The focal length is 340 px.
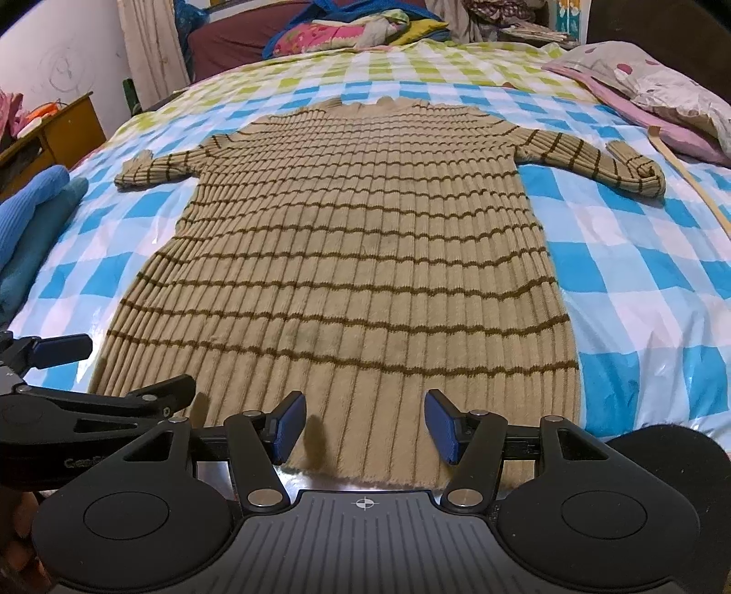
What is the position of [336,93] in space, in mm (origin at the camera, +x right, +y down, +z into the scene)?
(-58, -427, 552)

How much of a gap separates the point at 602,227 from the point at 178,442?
1.120 feet

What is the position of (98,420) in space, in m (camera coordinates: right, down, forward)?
(-0.098, 0.038, 0.092)

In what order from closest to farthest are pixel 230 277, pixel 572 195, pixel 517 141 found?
pixel 230 277 → pixel 572 195 → pixel 517 141

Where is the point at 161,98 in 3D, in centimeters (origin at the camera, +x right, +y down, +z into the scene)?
(-140.3, -149.4, 166.0)

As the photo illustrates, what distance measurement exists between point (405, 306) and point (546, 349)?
89 mm

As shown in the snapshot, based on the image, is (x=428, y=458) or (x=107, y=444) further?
(x=428, y=458)

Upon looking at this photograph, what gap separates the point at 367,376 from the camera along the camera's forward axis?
0.599ft

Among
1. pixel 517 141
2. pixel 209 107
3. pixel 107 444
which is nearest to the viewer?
pixel 107 444

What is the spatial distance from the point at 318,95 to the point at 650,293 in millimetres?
633

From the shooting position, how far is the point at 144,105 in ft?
5.406

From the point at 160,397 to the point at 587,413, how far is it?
0.749 ft

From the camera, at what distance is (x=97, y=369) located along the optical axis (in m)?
0.193

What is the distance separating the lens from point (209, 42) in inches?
60.73

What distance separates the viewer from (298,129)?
1.365 ft

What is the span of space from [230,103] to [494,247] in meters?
0.713

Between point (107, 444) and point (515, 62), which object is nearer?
point (107, 444)

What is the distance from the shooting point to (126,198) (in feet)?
1.207

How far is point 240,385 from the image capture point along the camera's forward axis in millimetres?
183

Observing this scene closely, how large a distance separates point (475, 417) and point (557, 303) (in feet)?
0.425

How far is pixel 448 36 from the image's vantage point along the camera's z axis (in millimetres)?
1343

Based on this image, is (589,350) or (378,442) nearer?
(378,442)

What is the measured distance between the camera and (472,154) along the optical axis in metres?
0.304
